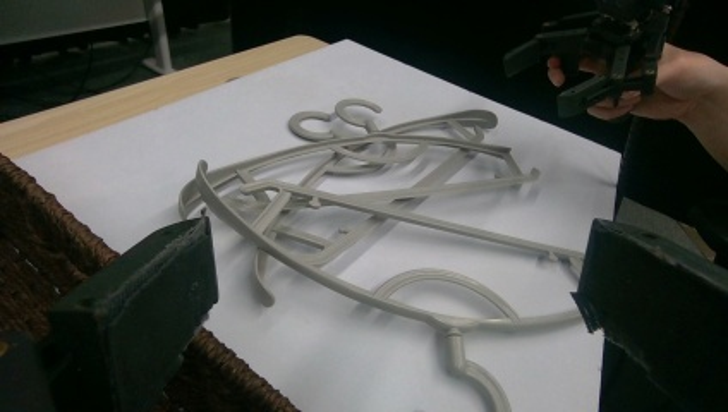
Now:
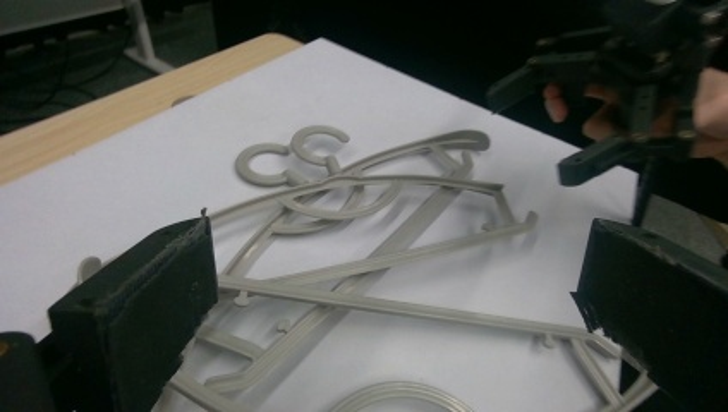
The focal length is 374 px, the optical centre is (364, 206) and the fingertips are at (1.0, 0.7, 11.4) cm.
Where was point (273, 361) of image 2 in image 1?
[339, 250]
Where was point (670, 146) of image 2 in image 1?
[639, 82]
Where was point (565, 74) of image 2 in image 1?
[564, 47]
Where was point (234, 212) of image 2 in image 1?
[294, 152]
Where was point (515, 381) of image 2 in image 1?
[526, 284]
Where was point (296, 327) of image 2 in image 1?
[354, 230]
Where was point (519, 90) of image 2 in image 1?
[529, 56]
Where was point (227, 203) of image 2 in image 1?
[288, 146]
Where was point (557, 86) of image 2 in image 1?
[557, 58]
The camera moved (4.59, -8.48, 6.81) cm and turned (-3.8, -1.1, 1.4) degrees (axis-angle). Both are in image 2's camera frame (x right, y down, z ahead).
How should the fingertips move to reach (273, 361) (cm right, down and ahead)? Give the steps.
Match in image 1: (339, 250)
Lens distortion: small
Without the rotation = (339, 250) rotated by (3.8, 1.1, -1.4) degrees = (347, 225)
Disparity in y = 225 - 361 = -136 px
Pixels from centre = 225 - 206 = 19 px
Depth = (focal length * move down - pixels from centre * move ahead) / disparity = (374 * (-8.48) - 19 * 6.81) / (-136) = (-3171.52 - 129.39) / (-136) = -3300.91 / (-136) = 24.3 cm
Right of the camera = (x - centre x) * depth / focal length = (273 - 364) * 24.3 / 374 = -5.9 cm
Down from the camera = (y - centre y) * depth / focal length = (361 - 206) * 24.3 / 374 = 10.1 cm
From the fingertips = (right, down, depth) - fingertips = (-5.9, 10.1, 24.3) - (1.0, 0.7, 11.4) = (-6.9, 9.4, 12.9) cm
Between the fingers? no
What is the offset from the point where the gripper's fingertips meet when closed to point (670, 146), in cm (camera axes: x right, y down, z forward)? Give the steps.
Match in image 1: (639, 82)
Lens distortion: small
Without the rotation = (639, 82) rotated by (3.8, 1.1, -1.4) degrees = (654, 45)
Disparity in y = 45 - 146 = -101 px
Pixels from centre = 45 - 206 = -161 px
Depth = (focal length * move down - pixels from centre * move ahead) / disparity = (374 * (-8.48) - (-161) * 6.81) / (-101) = (-3171.52 - (-1096.41)) / (-101) = -2075.11 / (-101) = 20.5 cm
Right of the camera ≈ 17.0 cm
Down from the camera ≈ -3.3 cm
From the fingertips = (right, down, depth) - fingertips = (17.0, -3.3, 20.5) - (1.0, 0.7, 11.4) = (16.0, -4.0, 9.1) cm
Between the fingers? no
